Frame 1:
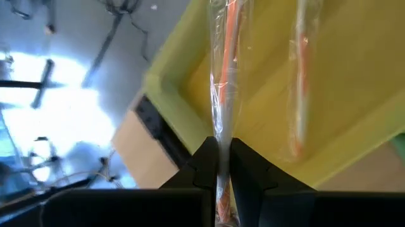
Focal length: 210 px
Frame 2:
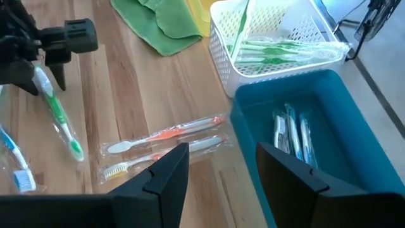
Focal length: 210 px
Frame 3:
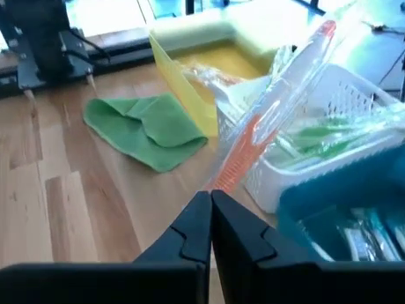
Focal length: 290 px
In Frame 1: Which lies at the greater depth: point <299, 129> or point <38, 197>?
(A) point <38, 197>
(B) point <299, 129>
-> A
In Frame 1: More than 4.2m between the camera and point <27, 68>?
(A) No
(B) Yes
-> A
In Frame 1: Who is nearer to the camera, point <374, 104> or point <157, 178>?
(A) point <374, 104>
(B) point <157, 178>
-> A
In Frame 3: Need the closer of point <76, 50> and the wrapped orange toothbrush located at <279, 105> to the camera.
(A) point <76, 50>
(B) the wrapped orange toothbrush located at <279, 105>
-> B
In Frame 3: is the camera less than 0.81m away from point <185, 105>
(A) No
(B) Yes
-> B
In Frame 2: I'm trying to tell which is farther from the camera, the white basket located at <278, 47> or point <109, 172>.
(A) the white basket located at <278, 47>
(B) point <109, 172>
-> A
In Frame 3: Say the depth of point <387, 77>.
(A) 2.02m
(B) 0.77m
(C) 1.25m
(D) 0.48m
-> A
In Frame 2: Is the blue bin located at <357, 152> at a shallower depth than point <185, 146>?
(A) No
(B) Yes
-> A
